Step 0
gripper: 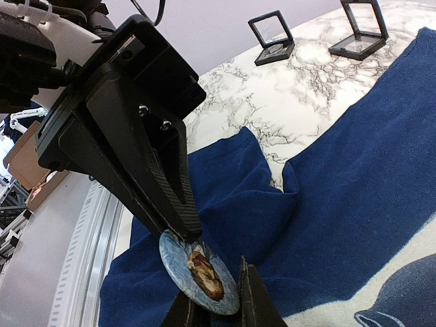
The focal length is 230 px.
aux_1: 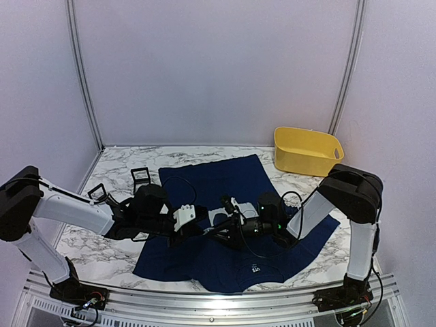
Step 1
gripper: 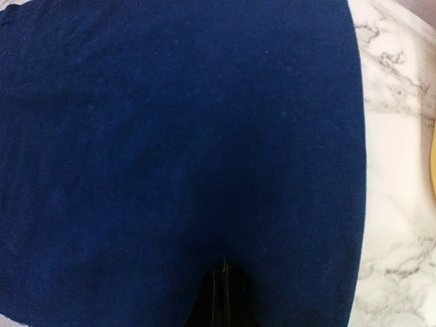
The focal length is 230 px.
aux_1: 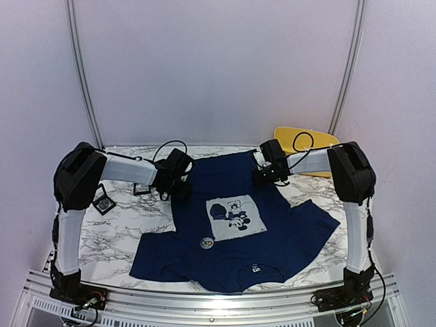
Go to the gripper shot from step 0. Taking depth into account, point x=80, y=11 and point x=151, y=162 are 11.9 cm apart.
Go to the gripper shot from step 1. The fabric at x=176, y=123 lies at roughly 10.7 cm from the camera.
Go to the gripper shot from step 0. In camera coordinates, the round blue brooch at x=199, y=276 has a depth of 7.8 cm.
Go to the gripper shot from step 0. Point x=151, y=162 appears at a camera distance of 9.8 cm.
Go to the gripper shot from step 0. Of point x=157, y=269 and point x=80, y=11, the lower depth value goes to point x=80, y=11.
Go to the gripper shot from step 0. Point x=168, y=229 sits 9.3 cm from the camera.
